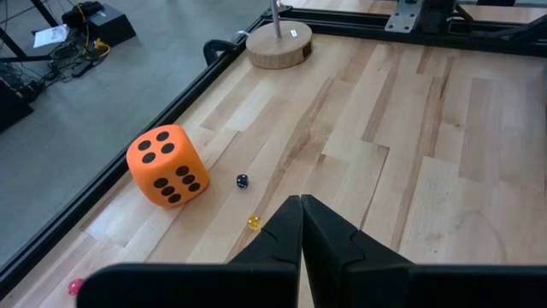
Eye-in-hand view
Am I right that the orange die is wider than 0.04 meters?
(A) No (B) Yes
B
